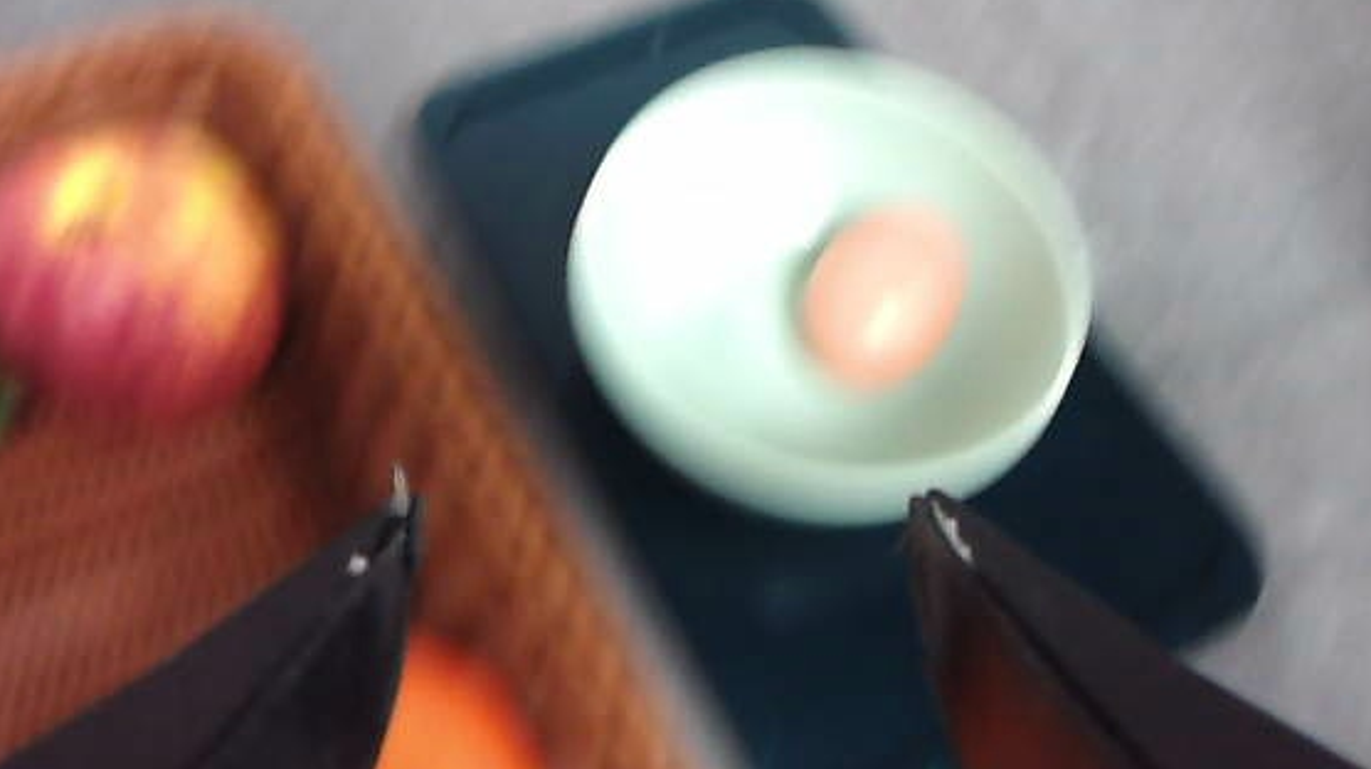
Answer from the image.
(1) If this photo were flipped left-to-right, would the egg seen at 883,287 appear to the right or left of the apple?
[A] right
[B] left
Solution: [B]
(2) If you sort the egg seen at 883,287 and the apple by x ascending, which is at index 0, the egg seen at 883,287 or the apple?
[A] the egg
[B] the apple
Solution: [B]
